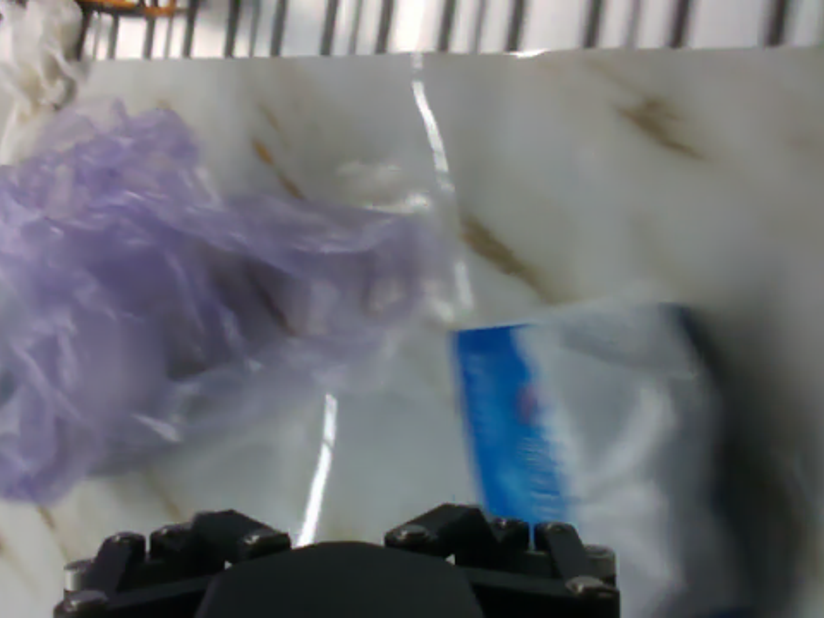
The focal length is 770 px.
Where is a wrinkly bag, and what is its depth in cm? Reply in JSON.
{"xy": [136, 306], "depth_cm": 39.8}
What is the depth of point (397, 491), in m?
0.423
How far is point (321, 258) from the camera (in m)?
0.404
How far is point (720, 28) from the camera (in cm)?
33.7
